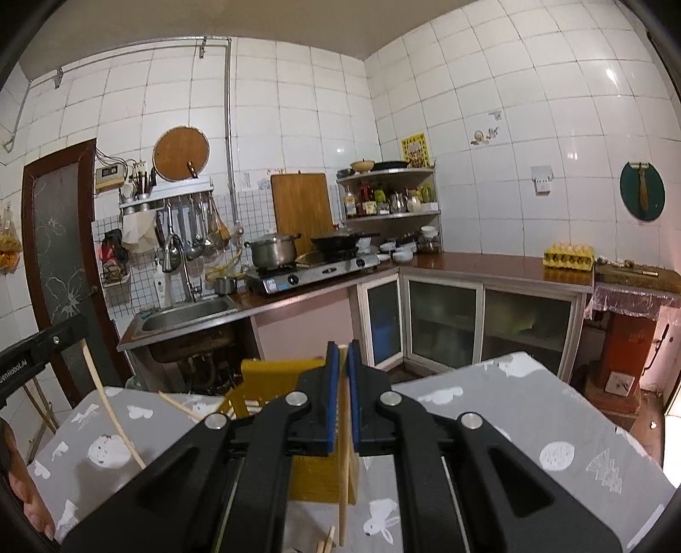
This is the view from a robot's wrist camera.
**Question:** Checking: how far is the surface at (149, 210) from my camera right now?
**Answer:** The camera depth at the surface at (149, 210) is 1.11m.

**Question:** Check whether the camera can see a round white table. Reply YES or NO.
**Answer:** NO

